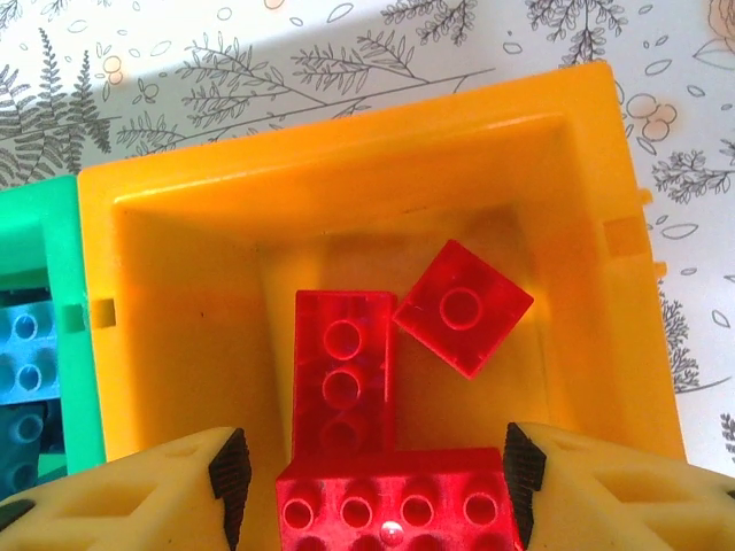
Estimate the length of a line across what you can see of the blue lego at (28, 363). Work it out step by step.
Actual size: about 3.1 cm
Edge pixels: (25, 304), (30, 400)
Size in the image = sqrt((30 - 25)^2 + (400 - 304)^2) = 96 px
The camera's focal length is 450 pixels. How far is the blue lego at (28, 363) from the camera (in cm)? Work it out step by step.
Depth = focal length * actual size / size in the image = 450 * 3.1 / 96 = 14.5 cm
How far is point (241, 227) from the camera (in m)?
0.142
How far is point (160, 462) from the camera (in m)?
0.074
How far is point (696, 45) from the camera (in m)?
0.153
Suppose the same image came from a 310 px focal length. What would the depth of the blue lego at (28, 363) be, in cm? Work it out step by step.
Depth = focal length * actual size / size in the image = 310 * 3.1 / 96 = 10.0 cm
